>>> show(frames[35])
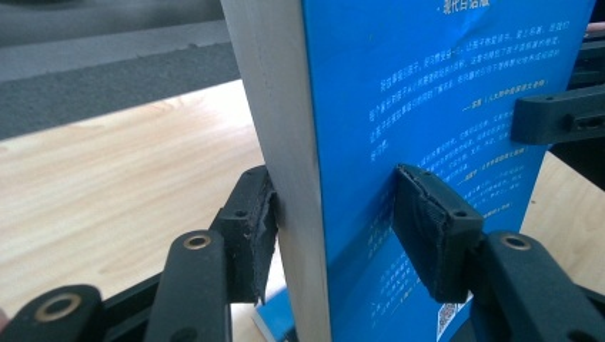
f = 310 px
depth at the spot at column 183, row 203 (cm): 31.8
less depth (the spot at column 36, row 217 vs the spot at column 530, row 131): spot at column 530, row 131
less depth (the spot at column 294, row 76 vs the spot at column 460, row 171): spot at column 294, row 76
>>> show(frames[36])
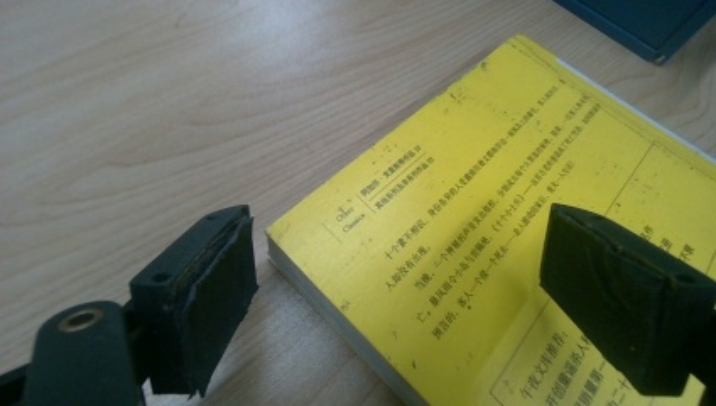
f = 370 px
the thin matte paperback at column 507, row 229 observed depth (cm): 11.3
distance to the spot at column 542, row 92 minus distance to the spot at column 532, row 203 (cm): 2.5
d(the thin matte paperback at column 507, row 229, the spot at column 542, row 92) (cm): 6.6
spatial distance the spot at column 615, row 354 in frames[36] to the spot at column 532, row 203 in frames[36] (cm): 5.8
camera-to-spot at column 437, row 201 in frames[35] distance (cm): 7.2
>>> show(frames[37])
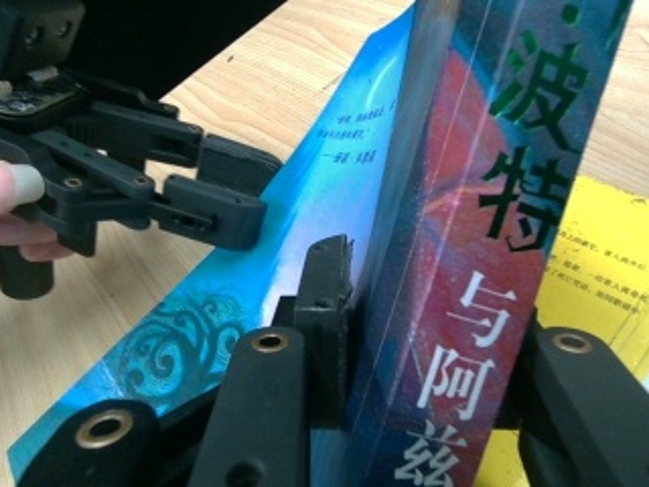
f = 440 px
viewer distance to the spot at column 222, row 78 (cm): 37.5
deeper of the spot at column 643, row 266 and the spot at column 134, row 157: spot at column 134, row 157
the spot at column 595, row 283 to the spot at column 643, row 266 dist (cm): 1.7
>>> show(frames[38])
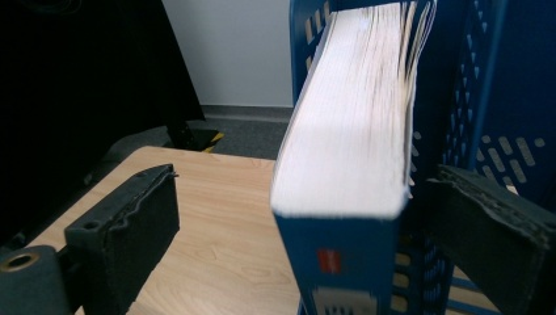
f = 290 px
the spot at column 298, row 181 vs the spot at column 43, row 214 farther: spot at column 43, row 214
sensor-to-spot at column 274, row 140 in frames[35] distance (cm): 7.9
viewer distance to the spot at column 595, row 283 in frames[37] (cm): 14.7
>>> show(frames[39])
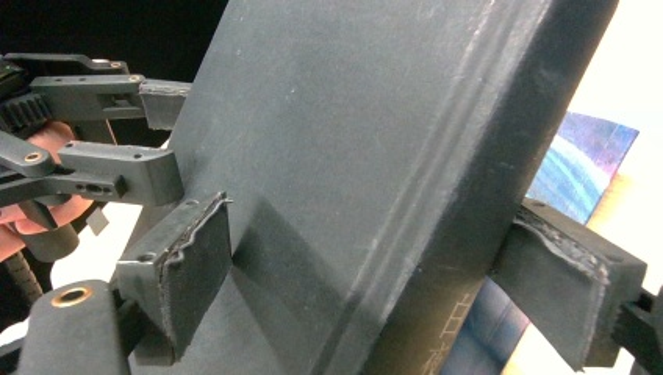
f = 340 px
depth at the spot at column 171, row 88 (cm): 16.7
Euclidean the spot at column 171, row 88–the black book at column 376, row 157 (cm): 14.0
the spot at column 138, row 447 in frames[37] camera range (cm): 5.4
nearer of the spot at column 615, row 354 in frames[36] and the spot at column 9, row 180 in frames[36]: spot at column 615, row 354 in frames[36]
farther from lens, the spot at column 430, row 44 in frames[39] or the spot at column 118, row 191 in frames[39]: spot at column 118, row 191 in frames[39]
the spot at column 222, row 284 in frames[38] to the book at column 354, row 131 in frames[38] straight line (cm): 29.6
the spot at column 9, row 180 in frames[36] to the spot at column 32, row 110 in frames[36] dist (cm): 2.9
